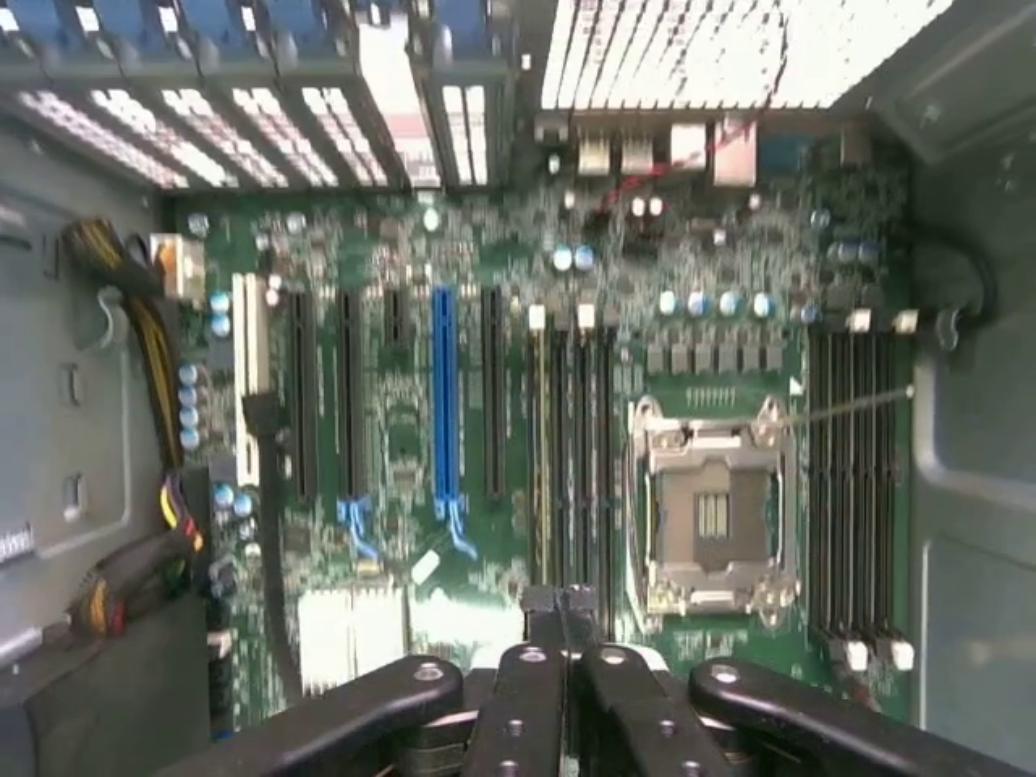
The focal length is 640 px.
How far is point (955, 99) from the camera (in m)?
0.20
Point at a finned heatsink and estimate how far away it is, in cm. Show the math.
Pixel: (624, 55)
Opposite edges: (549, 55), (891, 55)
Size in pixels = 891 - 549 = 342 px
Real size ≈ 11.0 cm
Depth = focal length × real size / size in pixels = 640 × 11.0 / 342 = 20.6 cm
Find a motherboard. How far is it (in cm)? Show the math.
Pixel: (570, 381)
Opposite edges: (182, 438), (909, 426)
Size in pixels = √((909 - 182)² + (438 - 426)²) = 727 px
Real size ≈ 31.8 cm
Depth = focal length × real size / size in pixels = 640 × 31.8 / 727 = 28.0 cm
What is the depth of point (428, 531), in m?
0.28
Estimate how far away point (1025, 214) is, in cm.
22.4
